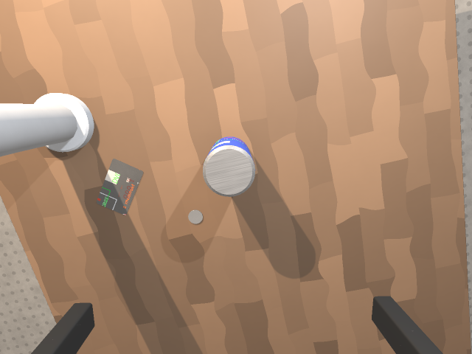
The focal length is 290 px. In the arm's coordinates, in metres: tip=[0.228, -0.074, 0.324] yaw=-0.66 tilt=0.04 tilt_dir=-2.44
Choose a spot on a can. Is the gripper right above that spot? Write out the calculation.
Can: at (228, 167)
Where the gripper would land: (233, 169)
Error right in the picture ≈ -0.006 m
Error up in the picture ≈ 0.003 m
Picture right, in the arm's axes = (cos(yaw), sin(yaw)) = (cos(-0.66), sin(-0.66)) = (0.790, -0.613)
Picture up, in the arm's axes = (-sin(yaw), cos(yaw)) = (0.613, 0.790)
Move = error right × picture right + error up × picture up = -0.006 × (0.790, -0.613) + 0.003 × (0.613, 0.790) = (-0.003, 0.006) m
Goal = tip + move = (0.228, -0.074) + (-0.003, 0.006) = (0.225, -0.068) m
Distance to move = √((-0.003)² + 0.006²) = 0.007 m
Lined up (within 0.02 m)? 0.007 < 0.02, so yes
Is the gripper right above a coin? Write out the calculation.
Coin: at (195, 216)
Where the gripper would land: (233, 169)
Error right in the picture ≈ -0.067 m
Error up in the picture ≈ -0.106 m
Picture right, in the arm's axes = (cos(yaw), sin(yaw)) = (cos(-0.66), sin(-0.66)) = (0.790, -0.613)
Picture up, in the arm's axes = (-sin(yaw), cos(yaw)) = (0.613, 0.790)
Move = error right × picture right + error up × picture up = -0.067 × (0.790, -0.613) + (-0.106) × (0.613, 0.790) = (-0.118, -0.043) m
Goal = tip + move = (0.228, -0.074) + (-0.118, -0.043) = (0.110, -0.117) m
Distance to move = √((-0.118)² + (-0.043)²) = 0.126 m
Lined up (within 0.02 m)? 0.126 ≥ 0.02, so no
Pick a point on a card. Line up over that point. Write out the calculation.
Card: at (119, 186)
Where the gripper would land: (233, 169)
Error right in the picture ≈ -0.193 m
Error up in the picture ≈ -0.052 m
Picture right, in the arm's axes = (cos(yaw), sin(yaw)) = (cos(-0.66), sin(-0.66)) = (0.790, -0.613)
Picture up, in the arm's axes = (-sin(yaw), cos(yaw)) = (0.613, 0.790)
Move = error right × picture right + error up × picture up = -0.193 × (0.790, -0.613) + (-0.052) × (0.613, 0.790) = (-0.184, 0.077) m
Goal = tip + move = (0.228, -0.074) + (-0.184, 0.077) = (0.044, 0.003) m
Distance to move = √((-0.184)² + 0.077²) = 0.199 m
Lined up to begin with (within 0.02 m)? 0.199 ≥ 0.02, so no
